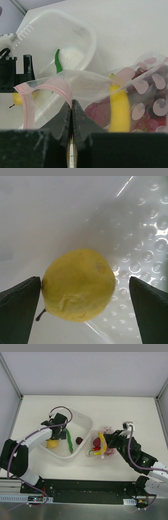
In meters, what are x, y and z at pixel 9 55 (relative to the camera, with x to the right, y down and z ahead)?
(-0.188, -0.070, 0.368)

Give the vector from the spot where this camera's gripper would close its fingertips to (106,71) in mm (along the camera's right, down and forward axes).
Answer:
(74, -53, 277)

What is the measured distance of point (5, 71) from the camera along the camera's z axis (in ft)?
1.12

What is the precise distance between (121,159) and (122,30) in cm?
48.3

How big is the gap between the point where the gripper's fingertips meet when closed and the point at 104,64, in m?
0.31

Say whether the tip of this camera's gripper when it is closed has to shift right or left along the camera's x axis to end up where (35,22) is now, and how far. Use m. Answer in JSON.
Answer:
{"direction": "left", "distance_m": 0.130}

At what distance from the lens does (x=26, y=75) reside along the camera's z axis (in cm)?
35.7

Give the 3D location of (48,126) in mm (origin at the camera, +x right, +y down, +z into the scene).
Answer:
(-20, 24, 85)

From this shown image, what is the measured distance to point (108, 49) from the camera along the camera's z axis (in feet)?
1.50

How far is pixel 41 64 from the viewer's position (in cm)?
53.8

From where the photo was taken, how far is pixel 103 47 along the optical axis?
469 millimetres

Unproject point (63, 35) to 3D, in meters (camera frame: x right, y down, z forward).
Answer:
(-0.066, -0.151, 0.478)

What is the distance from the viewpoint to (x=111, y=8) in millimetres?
534

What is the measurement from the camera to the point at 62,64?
0.50 metres

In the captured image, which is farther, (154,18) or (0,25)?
(0,25)

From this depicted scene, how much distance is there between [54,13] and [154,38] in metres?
0.27

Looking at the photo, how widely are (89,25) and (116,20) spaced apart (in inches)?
8.41

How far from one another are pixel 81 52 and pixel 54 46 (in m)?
0.10

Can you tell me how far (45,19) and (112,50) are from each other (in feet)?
0.71

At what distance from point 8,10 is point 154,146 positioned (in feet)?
3.01

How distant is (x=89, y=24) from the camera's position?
1.063 ft

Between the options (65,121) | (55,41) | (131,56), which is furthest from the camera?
(55,41)

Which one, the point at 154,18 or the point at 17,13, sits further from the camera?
the point at 17,13

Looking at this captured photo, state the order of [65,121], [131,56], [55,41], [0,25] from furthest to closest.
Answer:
[0,25]
[55,41]
[131,56]
[65,121]

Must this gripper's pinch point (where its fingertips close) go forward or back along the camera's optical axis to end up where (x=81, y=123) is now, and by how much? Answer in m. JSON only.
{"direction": "back", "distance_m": 0.058}

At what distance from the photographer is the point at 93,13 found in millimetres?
560

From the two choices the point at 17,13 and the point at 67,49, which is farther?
the point at 17,13
